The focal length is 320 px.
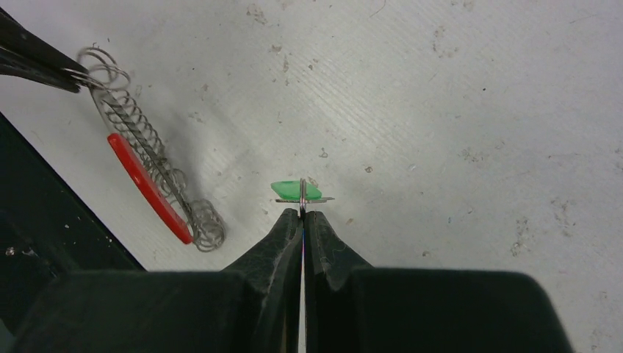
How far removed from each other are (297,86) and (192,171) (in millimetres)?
113

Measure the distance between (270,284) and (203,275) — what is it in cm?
3.1

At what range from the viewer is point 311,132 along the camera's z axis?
10.08 inches

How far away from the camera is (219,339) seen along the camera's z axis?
0.118 feet

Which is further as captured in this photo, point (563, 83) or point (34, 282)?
point (34, 282)

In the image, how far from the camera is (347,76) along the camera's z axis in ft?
0.828

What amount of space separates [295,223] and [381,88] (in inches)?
6.40

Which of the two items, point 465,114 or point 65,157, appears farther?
point 65,157

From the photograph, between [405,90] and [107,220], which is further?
[107,220]

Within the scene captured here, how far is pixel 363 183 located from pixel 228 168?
11.1cm

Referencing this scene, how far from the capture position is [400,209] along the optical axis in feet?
0.806

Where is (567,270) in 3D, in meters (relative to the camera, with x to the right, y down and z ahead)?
(0.187, 0.068, 0.228)

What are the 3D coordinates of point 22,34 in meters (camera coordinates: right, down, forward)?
(-0.129, -0.064, 0.142)

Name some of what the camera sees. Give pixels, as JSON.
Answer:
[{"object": "green-headed key", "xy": [296, 191]}]

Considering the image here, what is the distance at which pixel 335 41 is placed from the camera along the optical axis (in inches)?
10.01

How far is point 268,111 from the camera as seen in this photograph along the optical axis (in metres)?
0.261

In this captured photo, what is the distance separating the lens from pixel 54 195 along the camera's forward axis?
289mm

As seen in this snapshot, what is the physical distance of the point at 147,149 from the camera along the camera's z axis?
268 mm
